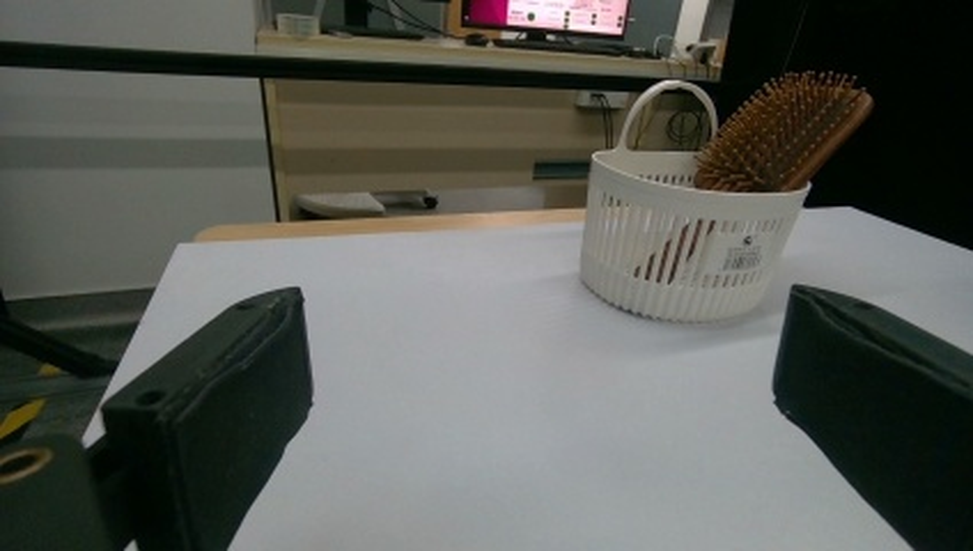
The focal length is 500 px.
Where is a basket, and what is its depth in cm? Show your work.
Pixel: (680, 242)
Opposite edges: (592, 168), (781, 251)
Size in pixels = sqrt((781 - 592)**2 + (251 - 168)**2) = 206 px
True size ~ 14.5 cm
Depth = focal length * true size / size in pixels = 500 * 14.5 / 206 = 35.2 cm
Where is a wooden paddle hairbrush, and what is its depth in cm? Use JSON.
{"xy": [774, 143], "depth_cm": 36.5}
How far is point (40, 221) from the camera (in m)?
1.195
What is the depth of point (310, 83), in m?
1.310
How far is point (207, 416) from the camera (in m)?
0.061
